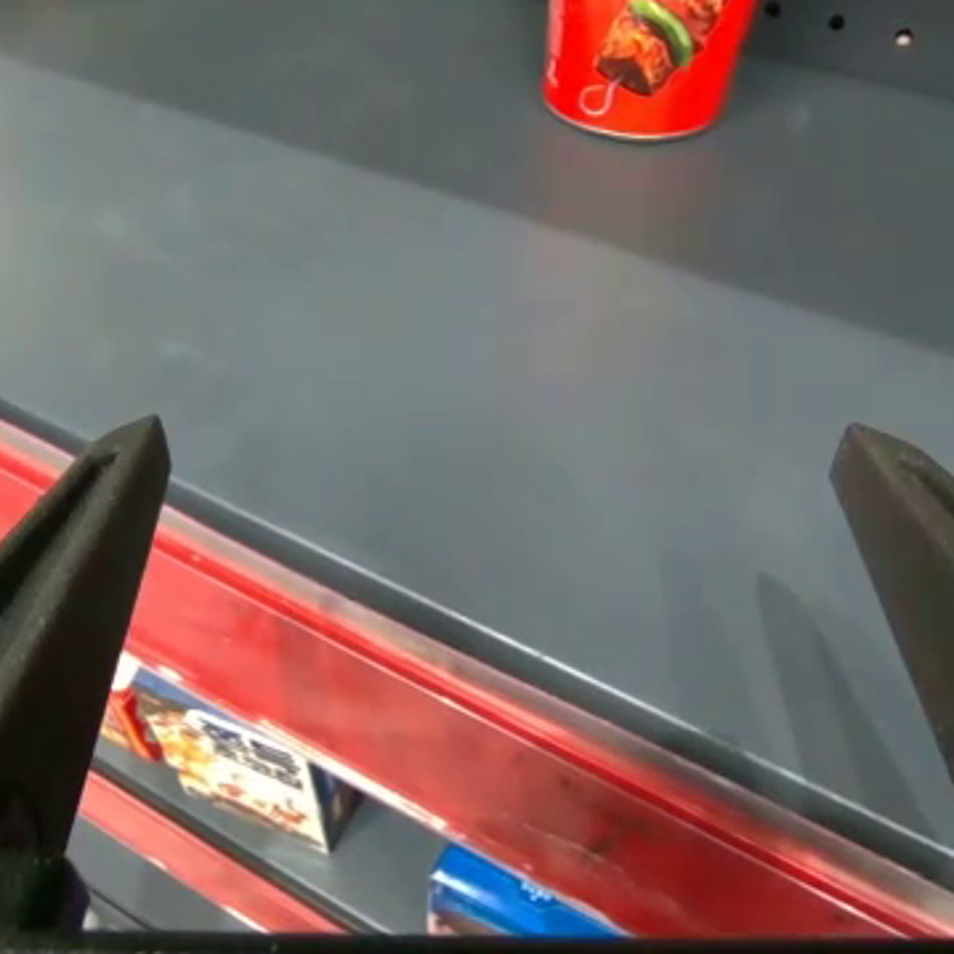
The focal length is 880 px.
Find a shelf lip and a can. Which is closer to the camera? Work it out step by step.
Shelf lip: pixel (593, 811), depth ≈ 16.2 cm
Can: pixel (641, 62), depth ≈ 28.2 cm
Compare the depths: 16.2 < 28.2
Closer to the camera: shelf lip
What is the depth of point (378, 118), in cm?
28.1
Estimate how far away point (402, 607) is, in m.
0.171
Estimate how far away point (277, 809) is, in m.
0.497
